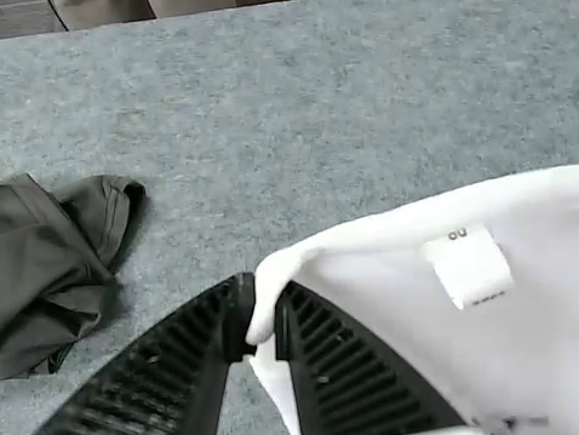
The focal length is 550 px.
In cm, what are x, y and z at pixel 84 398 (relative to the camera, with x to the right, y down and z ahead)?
(-3.3, 2.9, 8.9)

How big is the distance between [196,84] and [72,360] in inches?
9.18

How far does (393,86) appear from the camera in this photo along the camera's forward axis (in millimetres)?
431

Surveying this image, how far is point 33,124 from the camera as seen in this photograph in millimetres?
456

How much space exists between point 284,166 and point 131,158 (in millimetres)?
122

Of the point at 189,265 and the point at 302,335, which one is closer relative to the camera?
the point at 302,335

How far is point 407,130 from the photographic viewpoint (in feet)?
1.35

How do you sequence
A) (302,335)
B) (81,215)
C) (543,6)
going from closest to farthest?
(302,335)
(81,215)
(543,6)

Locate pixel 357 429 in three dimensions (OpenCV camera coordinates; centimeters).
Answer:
(1.0, 3.2, 8.4)

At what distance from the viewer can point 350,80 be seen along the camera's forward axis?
43.8 centimetres

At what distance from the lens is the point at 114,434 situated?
0.08 m

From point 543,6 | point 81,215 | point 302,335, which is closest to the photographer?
point 302,335

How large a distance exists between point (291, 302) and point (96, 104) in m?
0.39

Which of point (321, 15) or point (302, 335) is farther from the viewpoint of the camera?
point (321, 15)

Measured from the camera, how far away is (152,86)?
0.46 meters

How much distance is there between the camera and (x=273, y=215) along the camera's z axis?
0.39 meters

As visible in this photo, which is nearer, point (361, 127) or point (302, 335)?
point (302, 335)

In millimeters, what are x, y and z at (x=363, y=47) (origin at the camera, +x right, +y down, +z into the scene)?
(62, -140, 451)

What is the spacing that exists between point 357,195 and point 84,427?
323mm

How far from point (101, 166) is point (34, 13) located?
1.21 meters

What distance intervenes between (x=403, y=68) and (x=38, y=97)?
31.0 cm

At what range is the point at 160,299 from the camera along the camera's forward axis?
37.4 cm

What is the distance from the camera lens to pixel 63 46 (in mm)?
493
